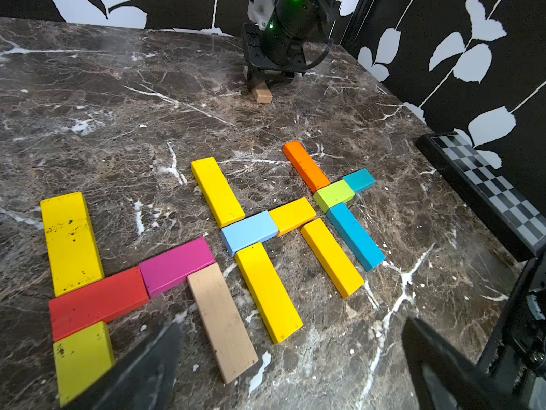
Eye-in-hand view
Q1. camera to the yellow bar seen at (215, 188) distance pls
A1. 27.5 centimeters.

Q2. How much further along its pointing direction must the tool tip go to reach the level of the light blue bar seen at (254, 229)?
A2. 15.7 centimeters.

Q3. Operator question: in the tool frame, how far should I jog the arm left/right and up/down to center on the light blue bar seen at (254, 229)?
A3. Left: 3.9 centimeters, down: 6.0 centimeters.

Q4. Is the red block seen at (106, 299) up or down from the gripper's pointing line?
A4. Down.

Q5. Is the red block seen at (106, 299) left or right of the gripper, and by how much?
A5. Left: 14.6 centimeters.

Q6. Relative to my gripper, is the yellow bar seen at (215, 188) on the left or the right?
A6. Left.

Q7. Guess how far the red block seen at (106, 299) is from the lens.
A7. 18.4 centimeters.

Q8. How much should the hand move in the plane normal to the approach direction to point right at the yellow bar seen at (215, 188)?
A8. Left: 8.7 centimeters, down: 2.6 centimeters.

